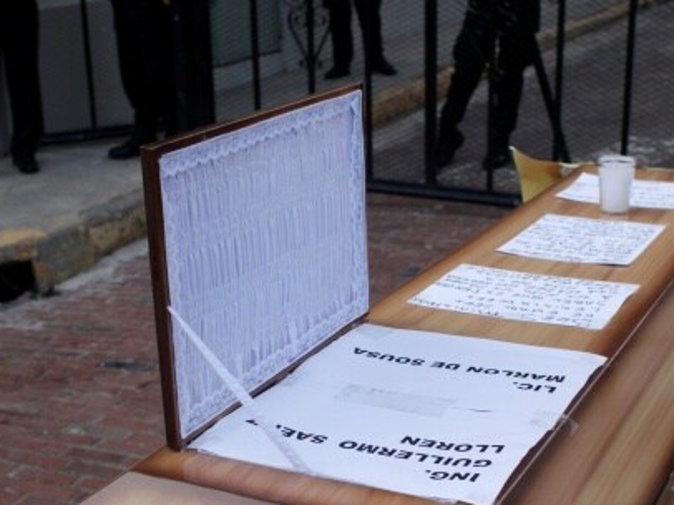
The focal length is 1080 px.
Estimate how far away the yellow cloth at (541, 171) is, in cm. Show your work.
Edge pixels: (513, 164), (581, 164)
Real size ≈ 18.6 cm
Size in the image = 581 - 513 = 68 px
Distance = focal length * real size / size in the image = 1080 * 18.6 / 68 = 295.4 cm
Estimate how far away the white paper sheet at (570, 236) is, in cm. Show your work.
Edge pixels: (497, 249), (665, 226)
Real size ≈ 35.3 cm
Size in the image = sqrt((665 - 497)^2 + (249 - 226)^2) = 170 px
Distance = focal length * real size / size in the image = 1080 * 35.3 / 170 = 224.3 cm
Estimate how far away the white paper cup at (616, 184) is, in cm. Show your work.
Edge pixels: (616, 154), (616, 214)
Real size ≈ 13.5 cm
Size in the image = 214 - 154 = 60 px
Distance = focal length * real size / size in the image = 1080 * 13.5 / 60 = 243.0 cm
